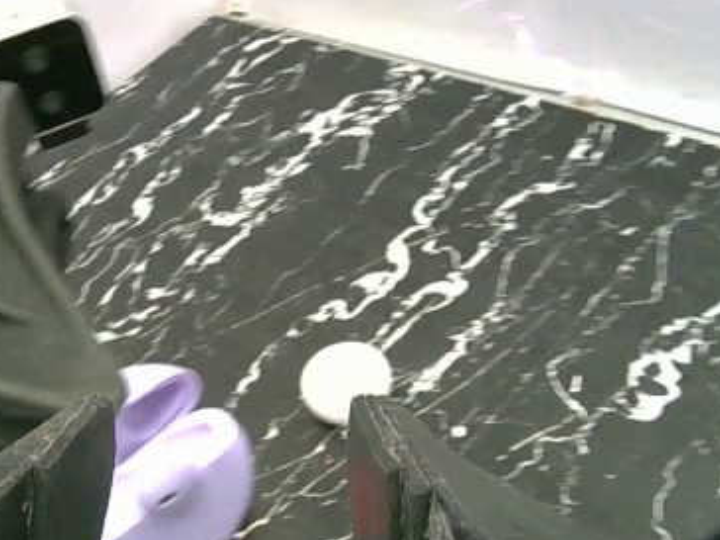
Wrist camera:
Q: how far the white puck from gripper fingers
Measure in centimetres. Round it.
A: Approximately 29 centimeters.
